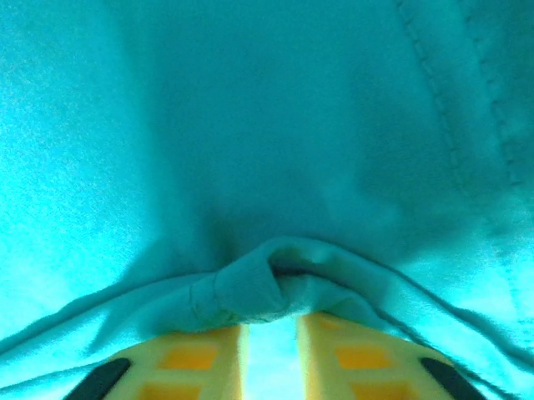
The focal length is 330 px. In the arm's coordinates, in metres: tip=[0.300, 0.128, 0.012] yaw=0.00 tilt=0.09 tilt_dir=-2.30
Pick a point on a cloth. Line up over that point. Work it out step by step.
Cloth: pixel (225, 162)
Spot straight below the gripper: (273, 324)
Gap right in the image ≈ -0.009 m
Gap up in the image ≈ 0.049 m
Image right, in the arm's axes = (cos(yaw), sin(yaw)) = (cos(0.00), sin(0.00)) = (1.000, 0.000)
Image up, in the arm's axes = (-sin(yaw), cos(yaw)) = (0.000, 1.000)
Move = gap right × image right + gap up × image up = -0.009 × (1.000, 0.000) + 0.049 × (0.000, 1.000) = (-0.009, 0.049) m
Goal = tip + move = (0.300, 0.128) + (-0.009, 0.049) = (0.291, 0.177) m
Distance to move = √((-0.009)² + 0.049²) = 0.050 m
Lined up before the move (within 0.02 m)? 0.050 ≥ 0.02, so no
